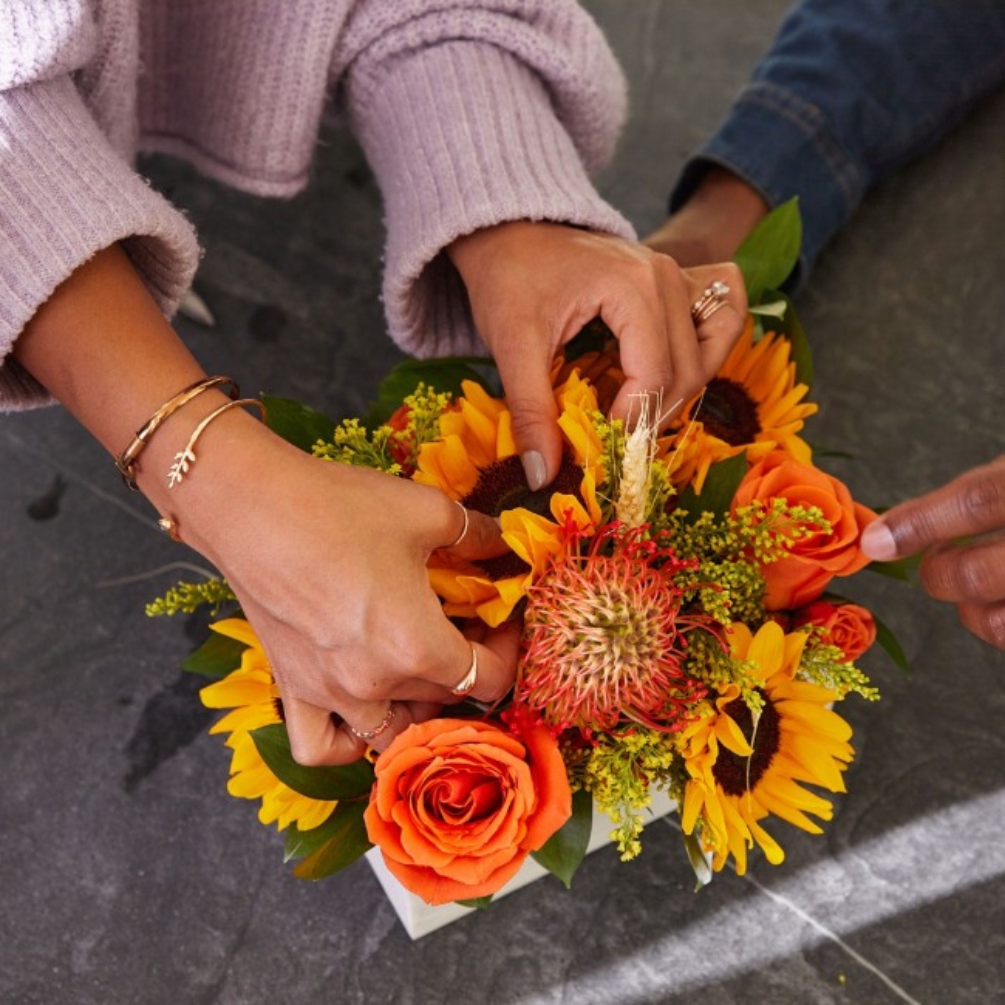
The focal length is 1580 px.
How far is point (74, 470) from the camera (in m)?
0.98
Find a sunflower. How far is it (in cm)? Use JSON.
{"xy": [761, 752], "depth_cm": 67.9}
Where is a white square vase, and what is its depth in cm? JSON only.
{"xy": [528, 872], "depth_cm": 80.4}
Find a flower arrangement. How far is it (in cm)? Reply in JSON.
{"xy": [600, 613], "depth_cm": 64.0}
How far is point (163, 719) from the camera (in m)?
0.88
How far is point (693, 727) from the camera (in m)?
0.65
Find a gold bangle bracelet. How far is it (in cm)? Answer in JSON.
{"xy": [158, 419], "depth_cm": 68.4}
